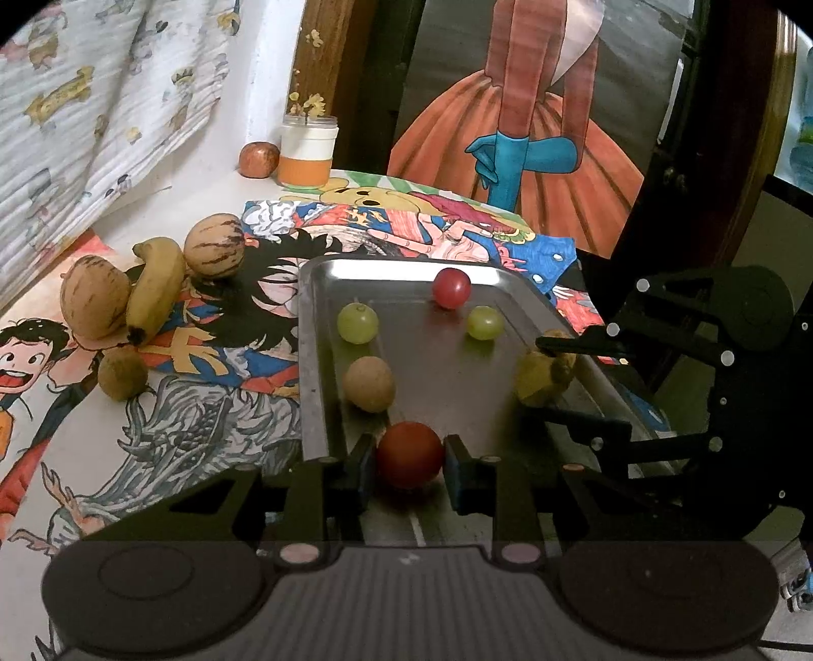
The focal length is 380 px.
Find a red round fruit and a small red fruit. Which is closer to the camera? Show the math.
Red round fruit: pixel (409, 453), depth ≈ 13.9 cm
Small red fruit: pixel (451, 288), depth ≈ 27.8 cm
Compare the depths: 13.9 < 27.8
Closer: red round fruit
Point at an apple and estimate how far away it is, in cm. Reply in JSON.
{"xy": [259, 158], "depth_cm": 47.7}
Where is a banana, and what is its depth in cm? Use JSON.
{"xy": [154, 287], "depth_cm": 18.8}
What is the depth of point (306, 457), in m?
0.148
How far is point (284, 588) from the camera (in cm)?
4.9
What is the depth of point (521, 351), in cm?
26.4
